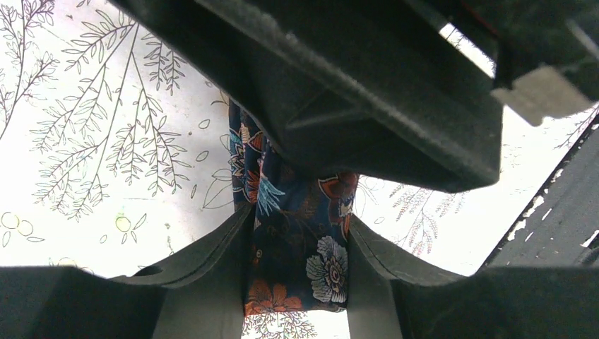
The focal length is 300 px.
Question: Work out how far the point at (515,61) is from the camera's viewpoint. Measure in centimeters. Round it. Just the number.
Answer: 4

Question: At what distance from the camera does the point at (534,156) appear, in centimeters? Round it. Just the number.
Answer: 15

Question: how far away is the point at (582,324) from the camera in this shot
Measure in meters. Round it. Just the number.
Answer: 0.03

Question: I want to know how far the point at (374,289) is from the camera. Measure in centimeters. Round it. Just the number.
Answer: 7

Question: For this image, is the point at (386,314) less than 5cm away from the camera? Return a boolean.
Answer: False

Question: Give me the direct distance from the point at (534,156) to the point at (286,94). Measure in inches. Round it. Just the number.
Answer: 5

